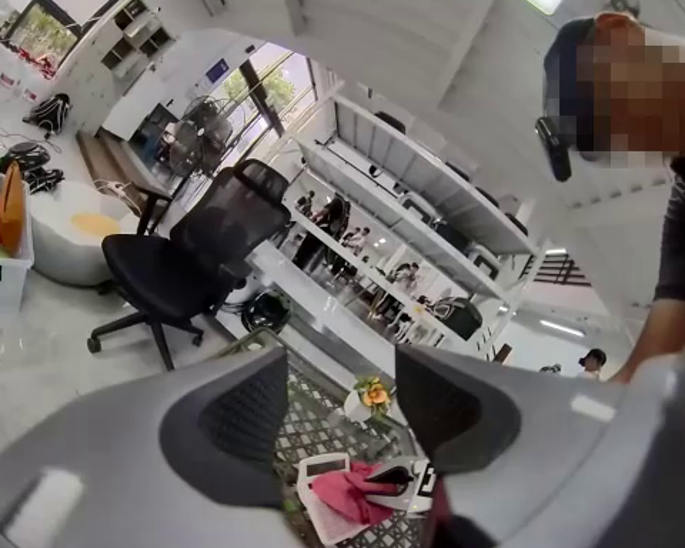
1. What's the camera's distance to point (x=216, y=112) in m?
Roughly 3.17 metres from the viewpoint.
2. Seen from the camera, which is farther off, point (x=441, y=233) or point (x=528, y=210)?
I'd go with point (x=528, y=210).
3. What is the distance between point (x=216, y=112) and point (x=528, y=210), measured point to point in m?
About 5.36 metres, straight-line.
4. distance camera point (x=437, y=129)
Use m.
1.78 metres from the camera.
5. Could you estimate how far point (x=420, y=94) is from the camera in m?
1.65 metres, roughly.
6. What's the distance between point (x=420, y=94) and point (x=213, y=350) in m?
I'd say 2.85 metres.
7. Which lies at the greater depth: point (x=474, y=104) or point (x=213, y=350)?
It would be point (x=474, y=104).
